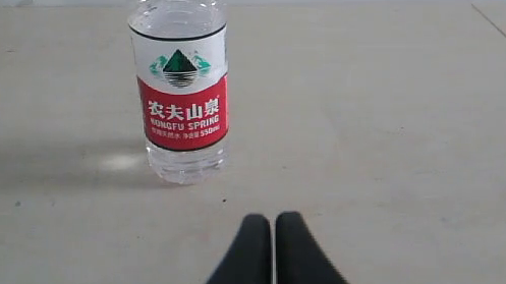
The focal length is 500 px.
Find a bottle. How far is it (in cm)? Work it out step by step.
Location: (175, 0)
Edge pixels: (131, 40), (225, 33)
Span in pixels = sqrt((225 - 131)^2 + (40 - 33)^2) = 94 px
Physical span ≈ 5.8 cm
Distance from the camera = focal length * physical span / span in pixels = 500 * 5.8 / 94 = 30.9 cm
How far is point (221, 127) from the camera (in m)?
0.37
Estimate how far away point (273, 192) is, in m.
0.38
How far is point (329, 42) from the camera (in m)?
0.60
